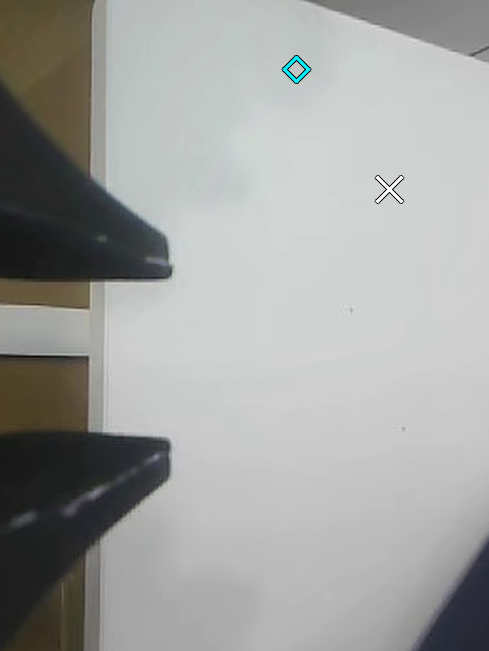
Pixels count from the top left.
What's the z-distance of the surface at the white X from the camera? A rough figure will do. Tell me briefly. Depth: 15 inches.
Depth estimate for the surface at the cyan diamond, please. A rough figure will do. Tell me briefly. Around 14 inches.
